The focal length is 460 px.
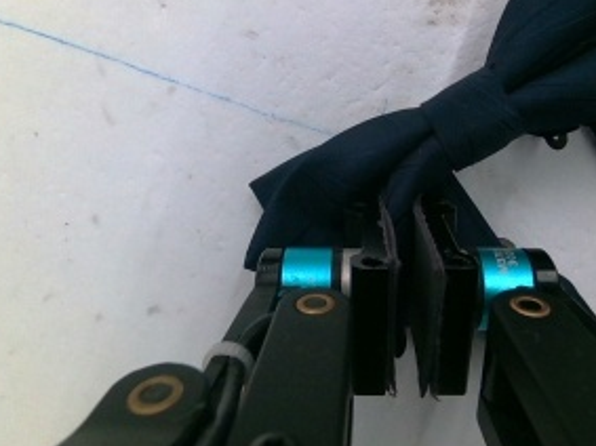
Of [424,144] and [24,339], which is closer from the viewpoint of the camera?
[424,144]

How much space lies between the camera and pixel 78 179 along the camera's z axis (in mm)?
142

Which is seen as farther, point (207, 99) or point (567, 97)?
point (207, 99)

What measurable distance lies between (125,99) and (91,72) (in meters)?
0.015

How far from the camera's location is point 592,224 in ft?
0.341

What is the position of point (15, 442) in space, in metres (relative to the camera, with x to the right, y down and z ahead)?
(-0.079, 0.062, 0.141)

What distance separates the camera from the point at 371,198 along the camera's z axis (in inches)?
3.66

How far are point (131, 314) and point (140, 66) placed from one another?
0.072 metres

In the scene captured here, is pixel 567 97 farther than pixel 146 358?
No

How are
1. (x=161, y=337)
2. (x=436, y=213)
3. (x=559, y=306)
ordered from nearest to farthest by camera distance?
(x=559, y=306) → (x=436, y=213) → (x=161, y=337)

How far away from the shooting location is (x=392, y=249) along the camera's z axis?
0.265 feet

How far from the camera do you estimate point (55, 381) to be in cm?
13.9

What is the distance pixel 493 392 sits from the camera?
0.069 metres

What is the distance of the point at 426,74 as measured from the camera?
0.117 meters

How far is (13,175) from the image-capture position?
0.148 m

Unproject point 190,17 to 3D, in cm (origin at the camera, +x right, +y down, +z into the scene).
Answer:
(-3.1, -6.0, 13.6)

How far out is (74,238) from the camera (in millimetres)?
141

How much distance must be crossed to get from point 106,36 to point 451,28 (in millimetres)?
101

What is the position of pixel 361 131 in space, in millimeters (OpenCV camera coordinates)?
(13, -19, 92)

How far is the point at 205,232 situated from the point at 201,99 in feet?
0.124

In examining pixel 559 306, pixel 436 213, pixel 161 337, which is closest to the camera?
pixel 559 306

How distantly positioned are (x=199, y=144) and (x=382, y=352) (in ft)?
0.266

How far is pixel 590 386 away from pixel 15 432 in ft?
0.497
